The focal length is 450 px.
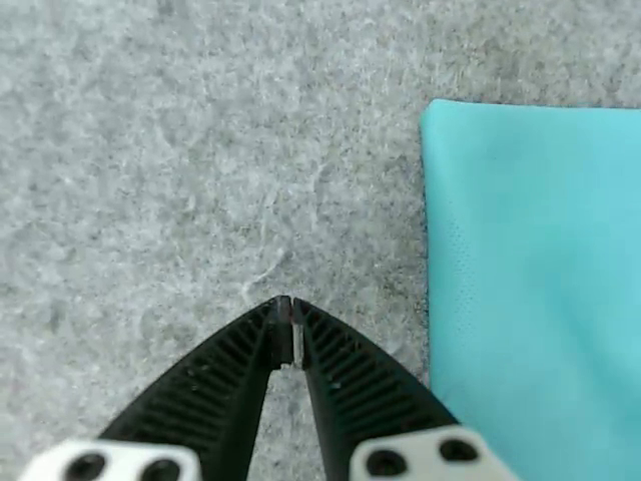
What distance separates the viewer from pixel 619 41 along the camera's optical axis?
6.12 inches

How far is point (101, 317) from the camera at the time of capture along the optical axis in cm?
13.4

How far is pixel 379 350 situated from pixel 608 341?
0.307 ft

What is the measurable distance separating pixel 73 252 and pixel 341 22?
0.349 ft

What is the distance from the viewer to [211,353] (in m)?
0.103

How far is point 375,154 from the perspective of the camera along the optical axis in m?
0.144

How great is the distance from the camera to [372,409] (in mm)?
86

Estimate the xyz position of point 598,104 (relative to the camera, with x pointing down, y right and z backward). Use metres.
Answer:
(-0.044, 0.098, -0.154)

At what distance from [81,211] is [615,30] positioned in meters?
0.184

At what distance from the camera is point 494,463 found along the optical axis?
7.3 cm

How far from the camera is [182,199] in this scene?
137mm

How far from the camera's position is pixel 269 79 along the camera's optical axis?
140 millimetres

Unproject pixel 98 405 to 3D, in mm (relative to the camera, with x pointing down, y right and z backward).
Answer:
(50, -61, -134)

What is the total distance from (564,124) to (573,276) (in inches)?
1.96

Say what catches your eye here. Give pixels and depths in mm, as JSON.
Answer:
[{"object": "teal shirt", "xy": [530, 280], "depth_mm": 148}]
